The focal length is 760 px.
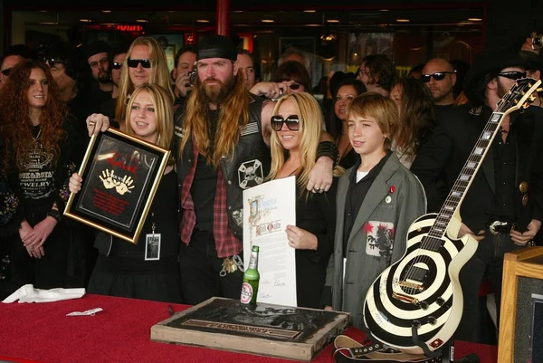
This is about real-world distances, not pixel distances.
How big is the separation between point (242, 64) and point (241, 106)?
5.66 feet

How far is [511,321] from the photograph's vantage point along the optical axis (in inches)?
97.3

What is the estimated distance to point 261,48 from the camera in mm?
9641

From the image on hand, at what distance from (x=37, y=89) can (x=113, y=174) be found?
54.3 inches

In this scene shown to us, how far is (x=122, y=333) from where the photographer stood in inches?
116

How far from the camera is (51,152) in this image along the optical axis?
17.1 ft

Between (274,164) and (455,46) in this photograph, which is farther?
(455,46)

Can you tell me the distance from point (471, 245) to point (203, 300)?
2.05 m

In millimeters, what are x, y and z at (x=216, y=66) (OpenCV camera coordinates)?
(-327, -687, 4566)

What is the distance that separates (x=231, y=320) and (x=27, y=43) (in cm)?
826

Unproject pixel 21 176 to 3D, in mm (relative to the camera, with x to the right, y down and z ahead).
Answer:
(-1688, -37, 5156)

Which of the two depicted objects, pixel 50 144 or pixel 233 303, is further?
pixel 50 144

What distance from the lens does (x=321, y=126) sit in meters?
4.34

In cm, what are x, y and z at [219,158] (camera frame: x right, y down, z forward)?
(-30, -13, 438)

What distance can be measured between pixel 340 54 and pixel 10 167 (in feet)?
17.3

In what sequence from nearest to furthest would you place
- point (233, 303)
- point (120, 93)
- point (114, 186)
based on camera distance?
point (233, 303)
point (114, 186)
point (120, 93)

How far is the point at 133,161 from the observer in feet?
13.8

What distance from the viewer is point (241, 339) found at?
271 cm

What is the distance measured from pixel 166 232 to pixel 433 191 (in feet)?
5.66

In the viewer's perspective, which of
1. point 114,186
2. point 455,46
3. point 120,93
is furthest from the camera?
point 455,46

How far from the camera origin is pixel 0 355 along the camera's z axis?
273 centimetres

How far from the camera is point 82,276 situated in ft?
17.7

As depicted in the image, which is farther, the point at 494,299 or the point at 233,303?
the point at 494,299
